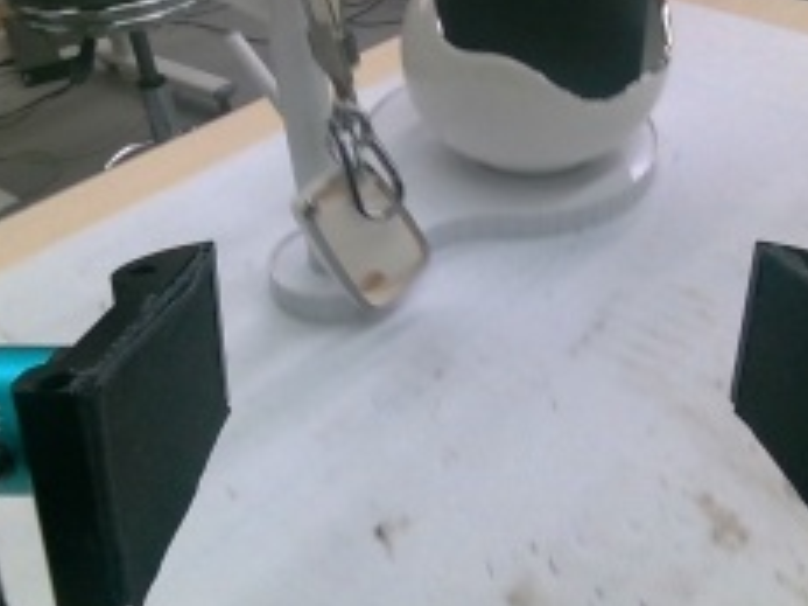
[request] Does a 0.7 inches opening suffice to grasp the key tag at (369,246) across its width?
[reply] nope
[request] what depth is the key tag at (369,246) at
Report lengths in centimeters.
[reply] 32.5 centimeters
